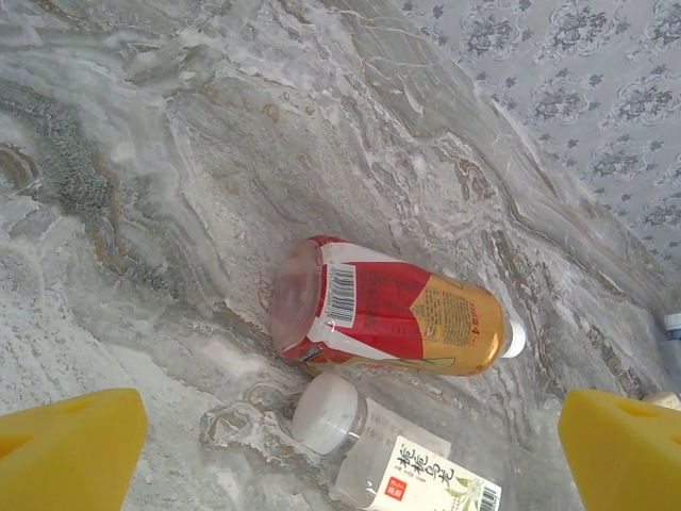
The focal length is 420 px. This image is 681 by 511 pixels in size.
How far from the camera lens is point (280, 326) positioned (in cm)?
23.6

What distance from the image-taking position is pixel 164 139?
0.843 feet

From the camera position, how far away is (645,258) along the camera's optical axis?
0.56 meters

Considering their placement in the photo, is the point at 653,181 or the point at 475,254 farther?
the point at 653,181

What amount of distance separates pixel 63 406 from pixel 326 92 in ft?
1.02

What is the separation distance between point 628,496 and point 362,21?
42.0 centimetres

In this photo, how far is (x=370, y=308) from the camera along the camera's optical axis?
0.714 ft

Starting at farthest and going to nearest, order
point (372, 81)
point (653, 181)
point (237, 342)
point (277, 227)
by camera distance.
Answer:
point (653, 181) → point (372, 81) → point (277, 227) → point (237, 342)

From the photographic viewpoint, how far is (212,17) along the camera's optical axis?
0.30 meters

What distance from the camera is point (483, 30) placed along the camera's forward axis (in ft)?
1.46

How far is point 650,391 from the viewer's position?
1.521 ft

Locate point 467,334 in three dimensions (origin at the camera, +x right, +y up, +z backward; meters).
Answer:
(0.074, -0.047, -0.252)

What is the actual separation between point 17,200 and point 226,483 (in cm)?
18.0

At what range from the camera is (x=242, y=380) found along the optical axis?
238 millimetres

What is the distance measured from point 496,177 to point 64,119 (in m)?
0.37

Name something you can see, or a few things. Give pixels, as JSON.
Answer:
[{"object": "white-capped clear bottle", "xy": [399, 463]}]

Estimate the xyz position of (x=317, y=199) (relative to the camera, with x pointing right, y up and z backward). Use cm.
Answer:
(-2.0, 4.1, -30.4)

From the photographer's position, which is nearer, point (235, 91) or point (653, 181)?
point (235, 91)
